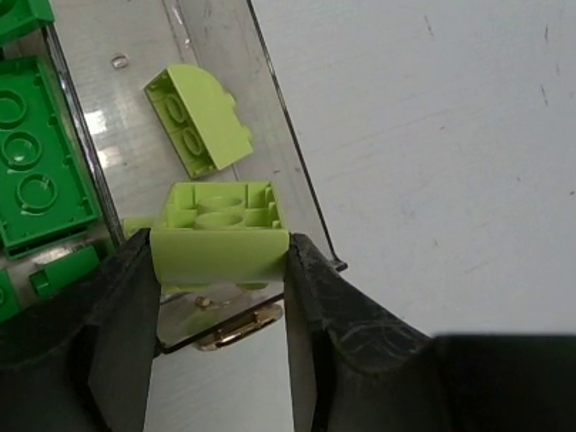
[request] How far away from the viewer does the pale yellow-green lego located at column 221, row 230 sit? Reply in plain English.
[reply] About 0.130 m.
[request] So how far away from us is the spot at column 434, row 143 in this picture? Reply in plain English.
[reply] Depth: 0.336 m.
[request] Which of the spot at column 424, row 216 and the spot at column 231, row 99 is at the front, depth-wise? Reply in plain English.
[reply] The spot at column 231, row 99, by the look of it.
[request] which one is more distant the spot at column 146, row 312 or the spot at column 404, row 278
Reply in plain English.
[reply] My answer is the spot at column 404, row 278.
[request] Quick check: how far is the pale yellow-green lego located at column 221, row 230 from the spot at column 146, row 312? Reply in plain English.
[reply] Best guess: 0.025 m.
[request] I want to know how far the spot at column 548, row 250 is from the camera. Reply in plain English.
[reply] The camera is 0.379 m from the spot at column 548, row 250.
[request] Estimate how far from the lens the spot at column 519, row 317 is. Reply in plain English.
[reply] Around 0.363 m.
